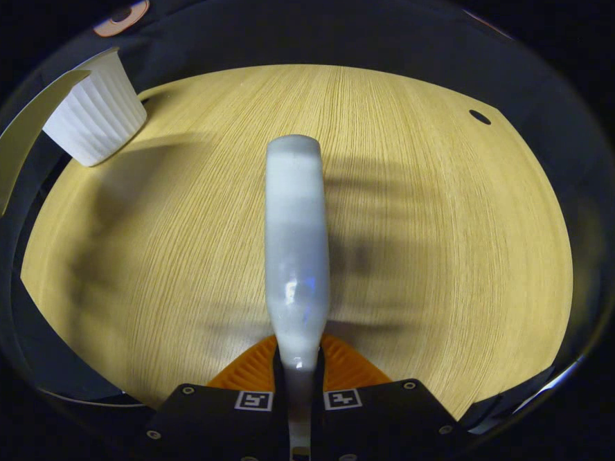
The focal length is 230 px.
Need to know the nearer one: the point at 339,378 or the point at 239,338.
the point at 339,378
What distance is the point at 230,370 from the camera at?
3.5 inches
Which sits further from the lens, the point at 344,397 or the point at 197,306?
the point at 197,306
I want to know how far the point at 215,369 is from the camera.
5.6 inches
